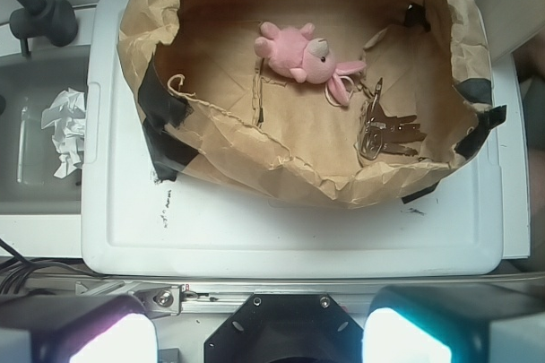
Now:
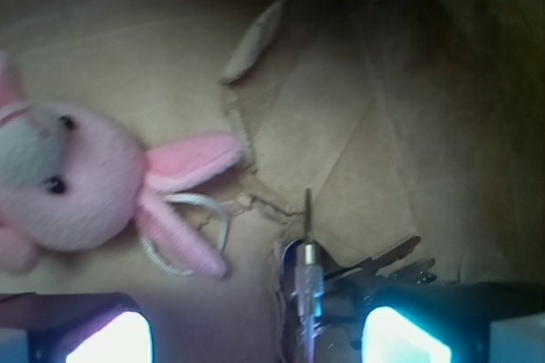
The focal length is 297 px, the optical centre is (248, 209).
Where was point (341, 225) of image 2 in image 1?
[389, 105]
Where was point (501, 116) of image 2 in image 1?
[450, 75]
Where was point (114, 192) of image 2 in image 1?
[331, 67]
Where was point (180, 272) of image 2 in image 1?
[333, 104]
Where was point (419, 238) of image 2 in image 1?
[416, 116]
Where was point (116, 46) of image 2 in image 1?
[330, 30]
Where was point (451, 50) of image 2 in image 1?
[440, 54]
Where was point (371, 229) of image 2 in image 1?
[400, 109]
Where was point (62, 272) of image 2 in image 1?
[297, 93]
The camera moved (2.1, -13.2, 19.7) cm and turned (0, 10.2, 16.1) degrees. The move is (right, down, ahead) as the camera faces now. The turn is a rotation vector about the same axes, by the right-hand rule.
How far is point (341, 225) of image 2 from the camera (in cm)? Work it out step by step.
In image 1: (389, 105)
Lens distortion: small
Without the rotation = (389, 105) rotated by (0, -10.2, -16.1) degrees = (298, 85)
Shift in y = 85 − 225 = -140 px
Pixels from centre = 85 − 209 = -124 px
Depth = (focal length × move down − pixels from centre × move ahead) ÷ shift = (297 × (-13.2) − (-124) × 19.7) ÷ (-140) = (-3920.4 − (-2442.8)) ÷ (-140) = -1477.6 ÷ (-140) = 10.6 cm
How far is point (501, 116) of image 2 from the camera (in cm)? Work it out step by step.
In image 1: (450, 75)
Lens distortion: too large to triangulate
Estimated depth ≈ 8.0 cm
